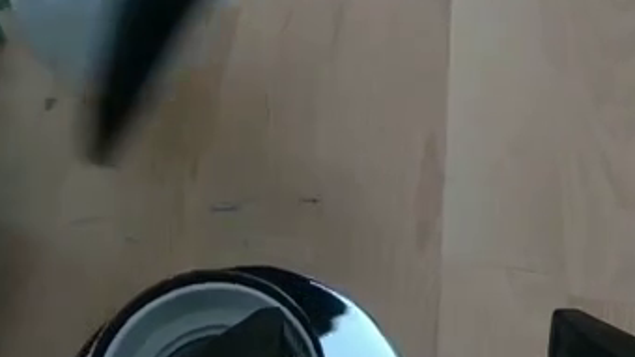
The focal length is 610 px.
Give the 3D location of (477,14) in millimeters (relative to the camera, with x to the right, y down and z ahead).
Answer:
(69, -70, 263)

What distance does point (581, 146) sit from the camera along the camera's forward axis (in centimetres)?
22.8

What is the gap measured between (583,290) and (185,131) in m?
0.151

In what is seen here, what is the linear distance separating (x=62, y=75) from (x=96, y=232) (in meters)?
0.069

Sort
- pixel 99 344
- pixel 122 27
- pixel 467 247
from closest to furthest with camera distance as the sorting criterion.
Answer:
pixel 122 27 < pixel 99 344 < pixel 467 247

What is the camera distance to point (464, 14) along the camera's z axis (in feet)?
0.862

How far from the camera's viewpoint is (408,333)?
18.8 centimetres

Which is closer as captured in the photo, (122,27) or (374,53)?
(122,27)

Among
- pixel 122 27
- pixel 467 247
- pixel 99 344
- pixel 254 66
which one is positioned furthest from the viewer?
pixel 254 66

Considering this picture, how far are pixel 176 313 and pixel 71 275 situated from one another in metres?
0.038

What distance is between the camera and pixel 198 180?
217 mm

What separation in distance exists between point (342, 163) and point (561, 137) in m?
0.086

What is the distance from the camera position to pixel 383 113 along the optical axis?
23.4 cm

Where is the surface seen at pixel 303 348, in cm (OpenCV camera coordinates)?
(-0.4, 5.2, 18.1)

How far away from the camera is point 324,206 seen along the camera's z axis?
212 mm

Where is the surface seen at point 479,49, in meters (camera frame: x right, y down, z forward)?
(0.067, -0.053, 0.252)

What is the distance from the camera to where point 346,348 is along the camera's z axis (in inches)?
7.15

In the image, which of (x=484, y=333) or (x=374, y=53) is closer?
(x=484, y=333)

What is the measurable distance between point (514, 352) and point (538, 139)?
86 millimetres

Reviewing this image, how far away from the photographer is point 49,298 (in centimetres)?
19.3

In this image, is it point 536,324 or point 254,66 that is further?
point 254,66

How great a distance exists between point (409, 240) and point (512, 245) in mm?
36

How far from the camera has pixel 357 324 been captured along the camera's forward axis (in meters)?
0.187
